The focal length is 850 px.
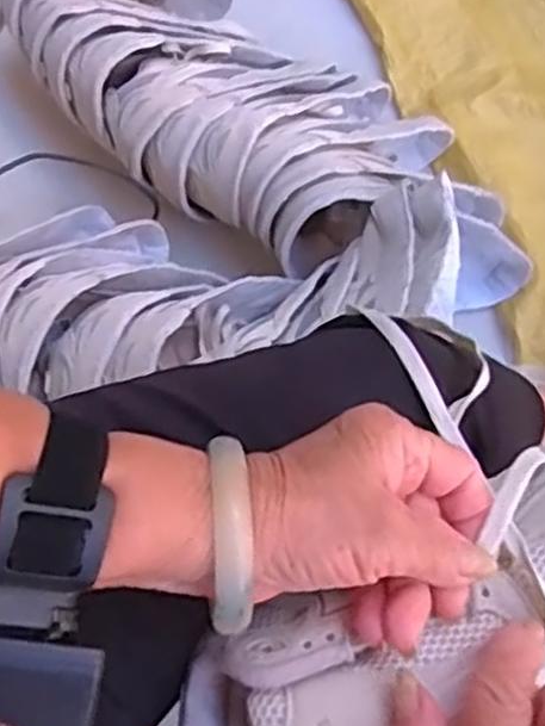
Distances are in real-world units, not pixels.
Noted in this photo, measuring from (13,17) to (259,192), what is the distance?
321 millimetres

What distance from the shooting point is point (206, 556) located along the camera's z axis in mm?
293

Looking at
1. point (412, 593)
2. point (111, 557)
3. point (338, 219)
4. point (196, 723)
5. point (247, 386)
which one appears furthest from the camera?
point (338, 219)

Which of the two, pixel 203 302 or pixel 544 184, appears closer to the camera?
pixel 203 302

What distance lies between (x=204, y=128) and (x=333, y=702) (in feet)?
1.644

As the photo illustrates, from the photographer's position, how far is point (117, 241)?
0.766m

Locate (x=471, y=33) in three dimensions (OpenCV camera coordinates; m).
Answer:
(0.213, -0.350, 0.869)

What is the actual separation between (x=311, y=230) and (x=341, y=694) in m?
0.526

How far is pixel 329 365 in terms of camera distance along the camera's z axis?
0.415 meters

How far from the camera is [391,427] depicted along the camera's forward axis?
32.1 cm

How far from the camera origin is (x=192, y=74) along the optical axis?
74.3 cm

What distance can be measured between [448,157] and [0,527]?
0.650m

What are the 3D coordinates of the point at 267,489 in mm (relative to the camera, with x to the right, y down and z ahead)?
(-2, 42, 295)

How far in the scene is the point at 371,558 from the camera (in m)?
0.295

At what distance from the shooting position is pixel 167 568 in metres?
0.292

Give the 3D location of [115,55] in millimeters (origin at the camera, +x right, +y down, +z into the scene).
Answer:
(-141, -275, 728)

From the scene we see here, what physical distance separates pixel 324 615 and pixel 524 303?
50.1 centimetres

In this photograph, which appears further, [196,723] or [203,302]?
[203,302]

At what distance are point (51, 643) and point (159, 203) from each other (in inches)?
21.55

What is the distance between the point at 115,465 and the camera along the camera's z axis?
28.7cm

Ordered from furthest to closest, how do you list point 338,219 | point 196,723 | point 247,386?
1. point 338,219
2. point 247,386
3. point 196,723

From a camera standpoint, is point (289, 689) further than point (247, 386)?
No

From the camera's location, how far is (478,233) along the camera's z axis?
740mm
